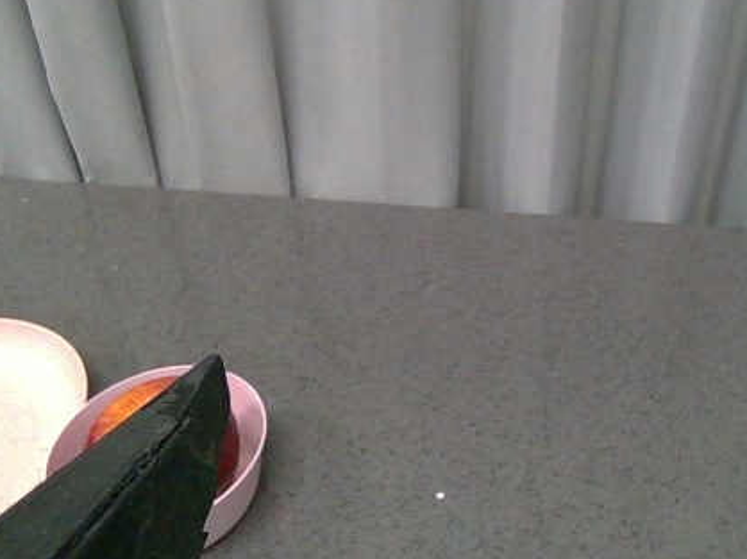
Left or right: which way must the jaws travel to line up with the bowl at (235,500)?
Looks like left.

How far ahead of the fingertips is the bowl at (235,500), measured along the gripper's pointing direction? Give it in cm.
18.0 centimetres ahead.

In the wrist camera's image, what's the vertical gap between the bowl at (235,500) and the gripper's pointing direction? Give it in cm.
Just 26.0 centimetres down.

